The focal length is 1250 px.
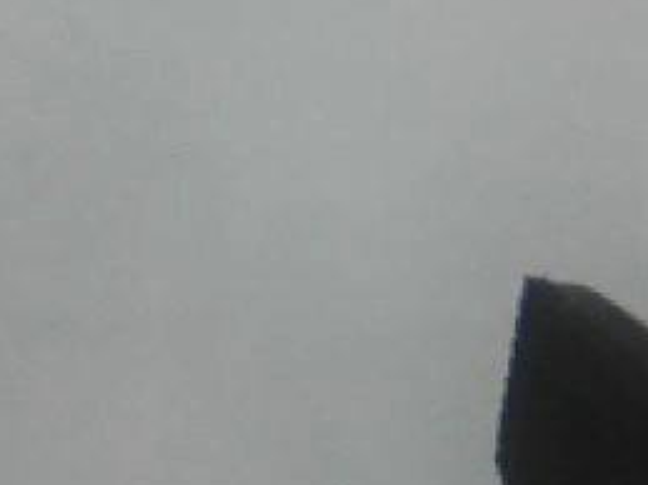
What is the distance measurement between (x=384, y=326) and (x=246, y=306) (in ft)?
0.143

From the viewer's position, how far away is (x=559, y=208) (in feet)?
1.461

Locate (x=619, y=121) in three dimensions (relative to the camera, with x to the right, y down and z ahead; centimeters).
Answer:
(10.6, -4.5, 47.2)

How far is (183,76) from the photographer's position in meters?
0.458

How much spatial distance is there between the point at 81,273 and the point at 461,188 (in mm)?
135

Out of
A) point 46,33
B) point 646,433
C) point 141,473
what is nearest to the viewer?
point 646,433

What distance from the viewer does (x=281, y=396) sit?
391 mm

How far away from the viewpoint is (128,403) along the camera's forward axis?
0.383 m

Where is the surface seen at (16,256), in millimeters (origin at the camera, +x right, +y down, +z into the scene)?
(-100, 5, 406)

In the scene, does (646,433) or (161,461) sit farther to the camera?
(161,461)

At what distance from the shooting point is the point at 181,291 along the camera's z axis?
0.407 m

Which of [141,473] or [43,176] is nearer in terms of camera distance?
[141,473]

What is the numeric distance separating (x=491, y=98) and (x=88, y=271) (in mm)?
164

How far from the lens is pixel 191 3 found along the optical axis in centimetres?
47.9

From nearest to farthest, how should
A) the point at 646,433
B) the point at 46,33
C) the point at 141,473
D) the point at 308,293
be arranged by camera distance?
the point at 646,433
the point at 141,473
the point at 308,293
the point at 46,33

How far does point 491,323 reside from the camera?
416mm

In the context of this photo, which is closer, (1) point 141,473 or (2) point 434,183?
(1) point 141,473

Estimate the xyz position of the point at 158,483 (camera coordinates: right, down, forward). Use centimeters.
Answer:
(-4.8, 6.9, 37.0)

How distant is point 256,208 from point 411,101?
7.7 cm

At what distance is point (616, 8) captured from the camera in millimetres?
506

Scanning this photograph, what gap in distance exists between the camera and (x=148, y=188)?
0.427m

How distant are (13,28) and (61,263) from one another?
108mm
